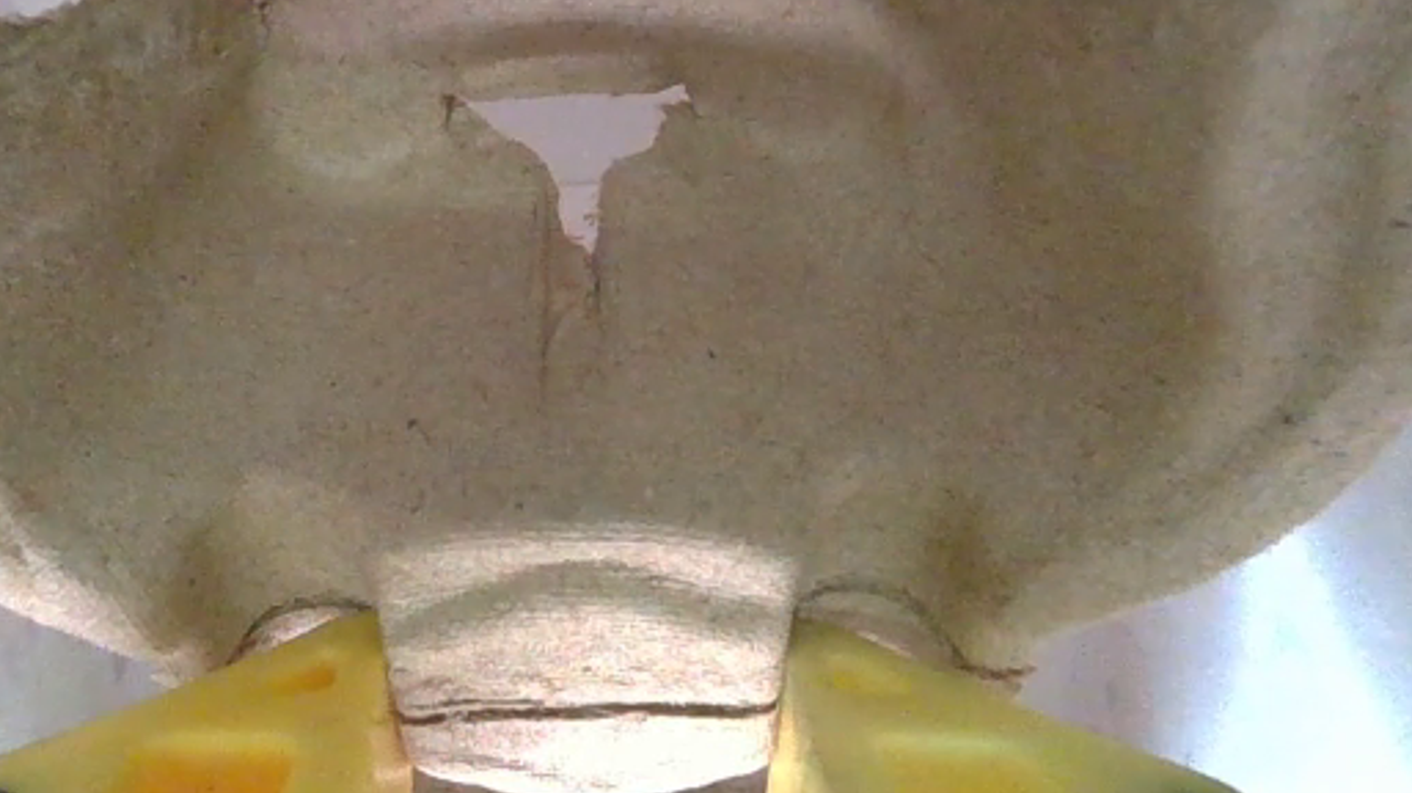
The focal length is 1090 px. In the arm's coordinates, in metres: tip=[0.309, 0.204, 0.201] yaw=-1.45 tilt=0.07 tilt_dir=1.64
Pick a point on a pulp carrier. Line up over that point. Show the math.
Pulp carrier: at (582, 320)
Spot straight below the gripper: (591, 678)
Offset right in the picture: about -0.002 m
Offset up in the picture: about 0.028 m
Picture right, in the arm's axes = (cos(yaw), sin(yaw)) = (cos(-1.45), sin(-1.45)) = (0.121, -0.993)
Picture up, in the arm's axes = (-sin(yaw), cos(yaw)) = (0.993, 0.121)
Move = offset right * picture right + offset up * picture up = -0.002 * (0.121, -0.993) + 0.028 * (0.993, 0.121) = (0.028, 0.005) m
Target = tip + move = (0.309, 0.204) + (0.028, 0.005) = (0.337, 0.209) m
Length of the move = sqrt(0.028^2 + 0.005^2) = 0.028 m
Lined up to begin with (within 0.02 m)? 0.028 >= 0.02, so no
